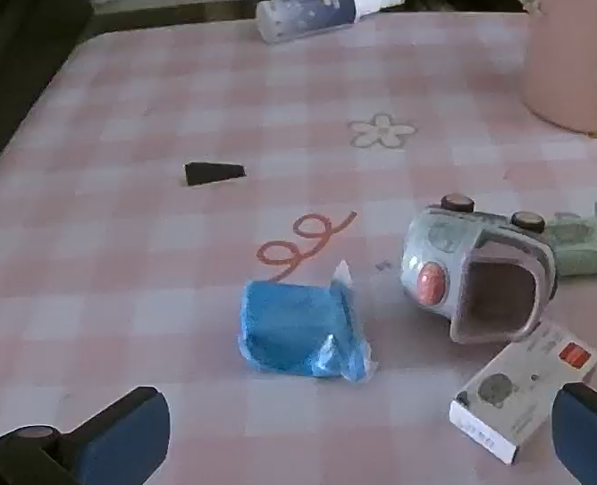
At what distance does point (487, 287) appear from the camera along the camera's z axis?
0.23 meters

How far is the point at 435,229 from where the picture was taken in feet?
0.81

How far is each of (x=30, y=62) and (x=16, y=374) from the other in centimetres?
27.7

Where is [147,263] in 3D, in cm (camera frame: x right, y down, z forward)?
(-7.2, 1.0, 31.2)

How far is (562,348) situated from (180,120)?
0.27 meters

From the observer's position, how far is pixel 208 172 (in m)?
0.36

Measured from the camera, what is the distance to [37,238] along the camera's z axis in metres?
0.33

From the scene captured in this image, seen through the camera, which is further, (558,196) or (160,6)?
(160,6)

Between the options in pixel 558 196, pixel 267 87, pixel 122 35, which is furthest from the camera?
pixel 122 35

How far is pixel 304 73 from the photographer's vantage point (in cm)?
44.2

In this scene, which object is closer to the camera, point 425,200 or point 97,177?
point 425,200

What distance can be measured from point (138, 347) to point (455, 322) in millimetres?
130

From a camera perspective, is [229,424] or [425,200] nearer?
[229,424]

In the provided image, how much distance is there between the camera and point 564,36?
338mm

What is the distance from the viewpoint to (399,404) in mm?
241

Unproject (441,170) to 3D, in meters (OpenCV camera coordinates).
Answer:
(0.076, -0.038, 0.348)

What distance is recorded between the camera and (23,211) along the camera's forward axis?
1.156ft

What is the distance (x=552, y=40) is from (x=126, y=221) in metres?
0.25

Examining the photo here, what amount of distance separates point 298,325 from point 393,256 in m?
0.07

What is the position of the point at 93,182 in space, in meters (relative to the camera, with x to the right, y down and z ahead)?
(-0.116, -0.033, 0.365)

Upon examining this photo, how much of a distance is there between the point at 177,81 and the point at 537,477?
34.8cm

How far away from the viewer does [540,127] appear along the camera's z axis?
0.37 metres

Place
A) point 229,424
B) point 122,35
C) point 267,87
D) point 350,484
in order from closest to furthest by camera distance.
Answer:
point 350,484 < point 229,424 < point 267,87 < point 122,35
